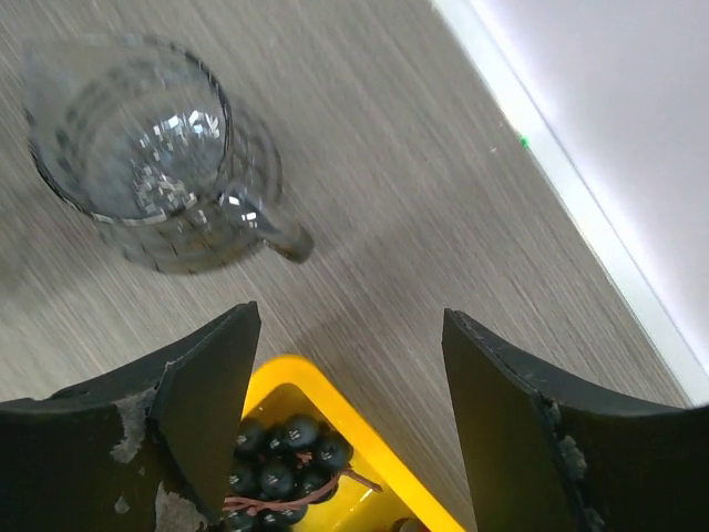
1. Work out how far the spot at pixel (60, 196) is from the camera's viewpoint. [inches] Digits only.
9.8
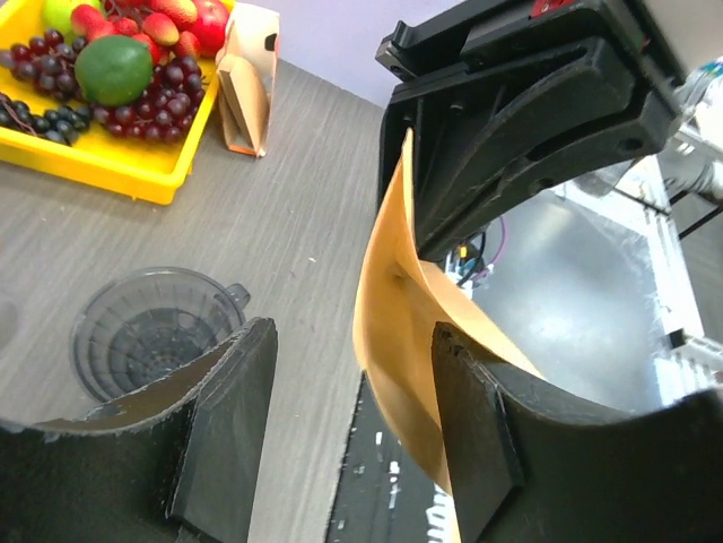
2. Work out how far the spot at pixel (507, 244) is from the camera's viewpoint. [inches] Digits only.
27.8
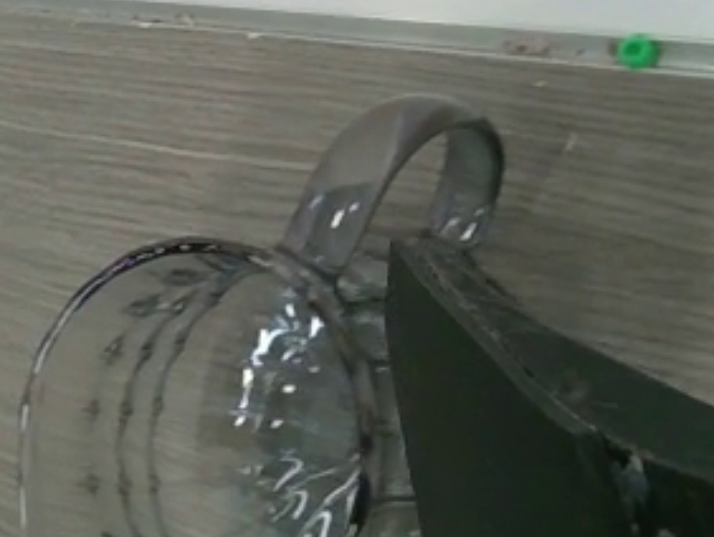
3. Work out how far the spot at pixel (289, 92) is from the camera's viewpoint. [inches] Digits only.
11.7
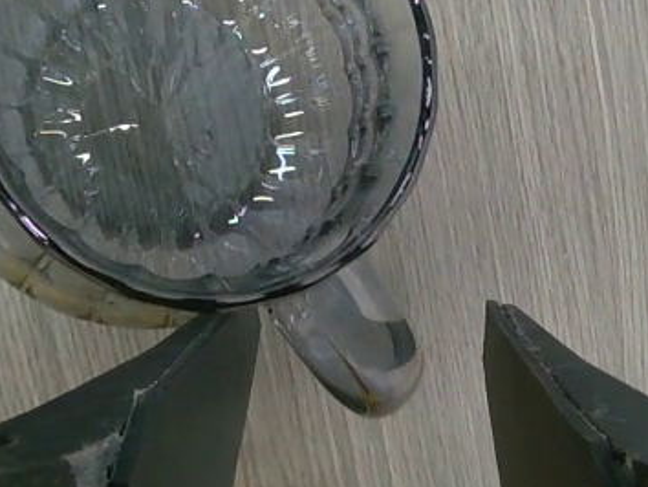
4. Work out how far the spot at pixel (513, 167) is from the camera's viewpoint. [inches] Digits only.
9.6
